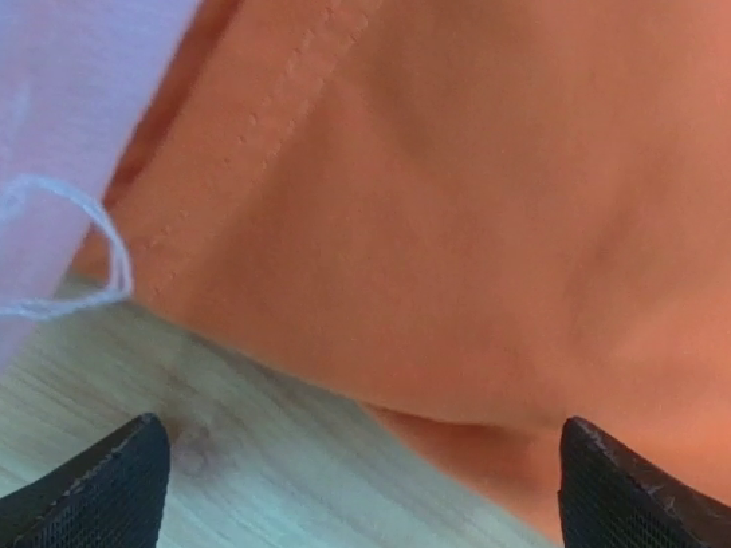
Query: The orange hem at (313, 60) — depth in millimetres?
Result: Roughly 140 mm.
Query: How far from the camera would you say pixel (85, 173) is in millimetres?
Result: Roughly 135 mm.
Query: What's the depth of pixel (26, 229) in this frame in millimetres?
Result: Roughly 134 mm.
